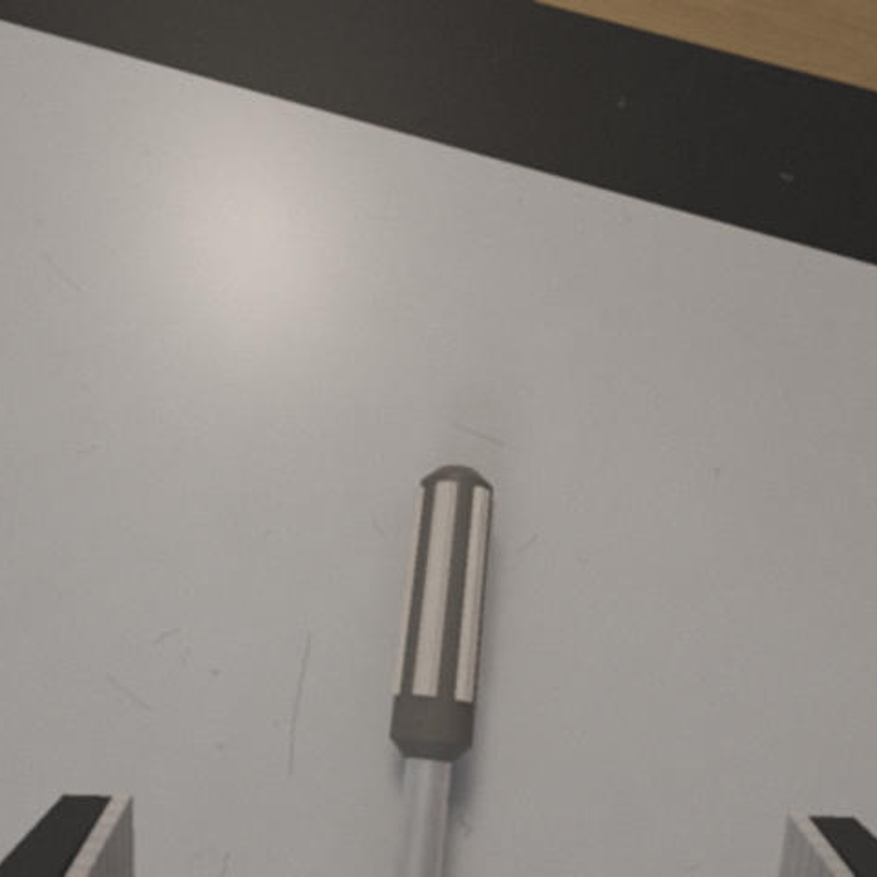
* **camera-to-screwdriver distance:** 13.2 cm
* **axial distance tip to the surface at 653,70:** 14.9 cm
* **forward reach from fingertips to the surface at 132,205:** 10.2 cm
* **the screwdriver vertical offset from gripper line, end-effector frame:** 0.9 cm up
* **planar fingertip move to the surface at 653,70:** 6.5 cm right, then 13.6 cm up
